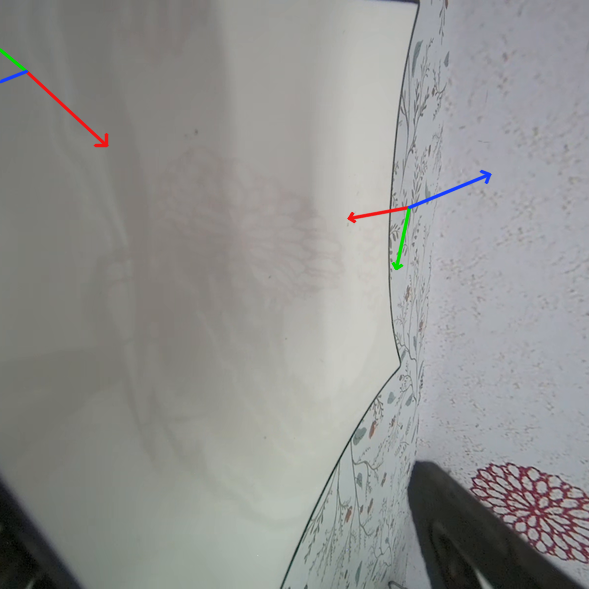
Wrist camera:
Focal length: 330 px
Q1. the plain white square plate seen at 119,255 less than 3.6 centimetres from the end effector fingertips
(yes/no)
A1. no

